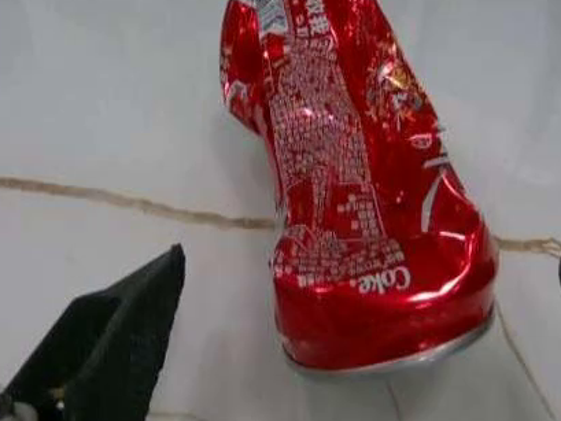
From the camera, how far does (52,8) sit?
0.831ft

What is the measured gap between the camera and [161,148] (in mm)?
173

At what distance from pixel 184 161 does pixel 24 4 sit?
0.152 metres

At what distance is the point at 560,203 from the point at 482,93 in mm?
59

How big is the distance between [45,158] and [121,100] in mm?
36

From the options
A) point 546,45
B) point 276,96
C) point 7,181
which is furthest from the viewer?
point 546,45

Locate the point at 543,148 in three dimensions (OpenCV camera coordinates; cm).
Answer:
(10.4, -1.8, 16.5)

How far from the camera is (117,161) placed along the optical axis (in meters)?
0.169

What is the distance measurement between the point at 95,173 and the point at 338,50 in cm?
9.2

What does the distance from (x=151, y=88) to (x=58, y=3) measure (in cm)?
9.8

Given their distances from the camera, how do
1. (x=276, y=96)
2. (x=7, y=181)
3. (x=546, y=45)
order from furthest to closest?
1. (x=546, y=45)
2. (x=7, y=181)
3. (x=276, y=96)

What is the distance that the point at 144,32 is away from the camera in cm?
23.4

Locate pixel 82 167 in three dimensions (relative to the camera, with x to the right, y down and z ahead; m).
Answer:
(-0.070, -0.011, 0.167)

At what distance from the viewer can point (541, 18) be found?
9.40 inches

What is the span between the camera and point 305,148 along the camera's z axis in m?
0.122

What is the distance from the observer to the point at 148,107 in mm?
190

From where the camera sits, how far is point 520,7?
0.248 meters

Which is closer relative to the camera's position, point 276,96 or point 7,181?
point 276,96

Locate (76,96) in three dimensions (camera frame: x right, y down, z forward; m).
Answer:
(-0.085, -0.035, 0.197)

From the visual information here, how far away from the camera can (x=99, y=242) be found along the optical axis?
152mm

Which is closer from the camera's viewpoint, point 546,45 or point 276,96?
point 276,96

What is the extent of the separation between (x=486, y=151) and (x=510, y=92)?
41 millimetres

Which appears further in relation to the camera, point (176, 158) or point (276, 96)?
point (176, 158)
